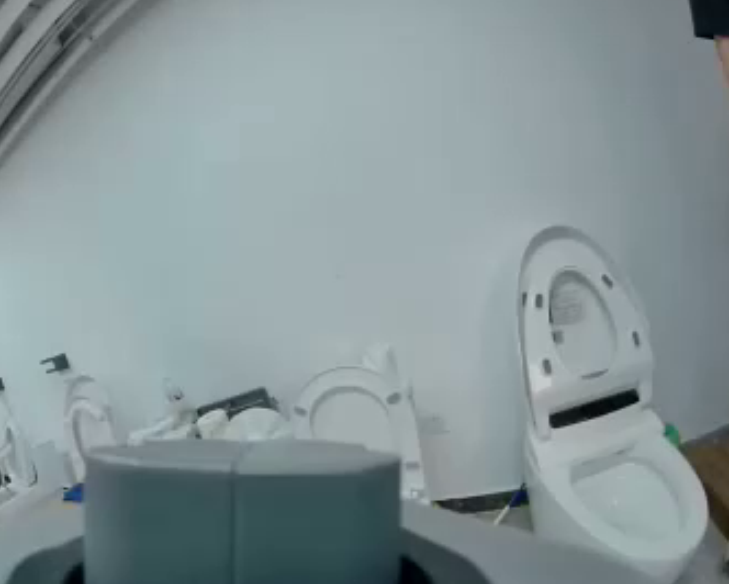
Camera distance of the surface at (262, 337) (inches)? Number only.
48.8

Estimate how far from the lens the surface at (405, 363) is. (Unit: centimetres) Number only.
119.8

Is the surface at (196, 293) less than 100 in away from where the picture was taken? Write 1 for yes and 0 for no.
1

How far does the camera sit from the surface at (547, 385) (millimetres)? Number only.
919

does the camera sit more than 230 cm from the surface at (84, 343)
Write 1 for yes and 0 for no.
0

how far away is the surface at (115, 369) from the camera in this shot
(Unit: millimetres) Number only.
1344

